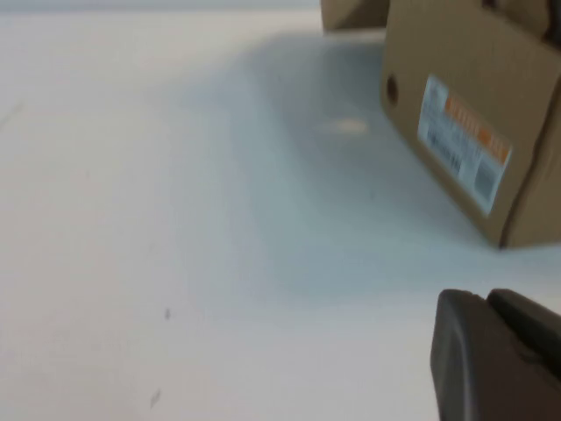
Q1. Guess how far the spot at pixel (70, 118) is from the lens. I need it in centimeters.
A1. 45.1 centimeters

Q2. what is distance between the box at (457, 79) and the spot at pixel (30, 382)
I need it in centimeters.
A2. 29.7 centimeters

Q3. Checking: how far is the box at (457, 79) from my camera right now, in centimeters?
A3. 34.1 centimeters

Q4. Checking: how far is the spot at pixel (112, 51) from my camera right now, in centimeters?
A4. 57.5 centimeters

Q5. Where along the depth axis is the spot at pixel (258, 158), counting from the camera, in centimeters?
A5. 40.9 centimeters

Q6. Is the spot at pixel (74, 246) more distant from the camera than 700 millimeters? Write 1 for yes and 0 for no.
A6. 0

